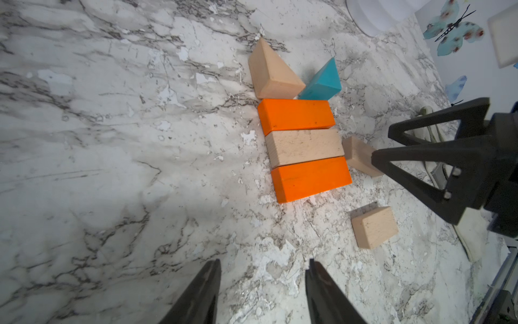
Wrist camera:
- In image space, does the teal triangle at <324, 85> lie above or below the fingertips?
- In the 2D image, the teal triangle at <324, 85> is above the fingertips.
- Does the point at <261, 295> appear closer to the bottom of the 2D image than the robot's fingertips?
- Yes.
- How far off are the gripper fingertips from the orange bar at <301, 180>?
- The orange bar at <301, 180> sits 0.083 m from the gripper's fingertips.
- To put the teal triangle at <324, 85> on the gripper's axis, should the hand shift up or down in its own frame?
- In gripper coordinates, pointing straight at the teal triangle at <324, 85> requires the gripper to move up.
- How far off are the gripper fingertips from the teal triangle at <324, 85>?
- The teal triangle at <324, 85> sits 0.170 m from the gripper's fingertips.
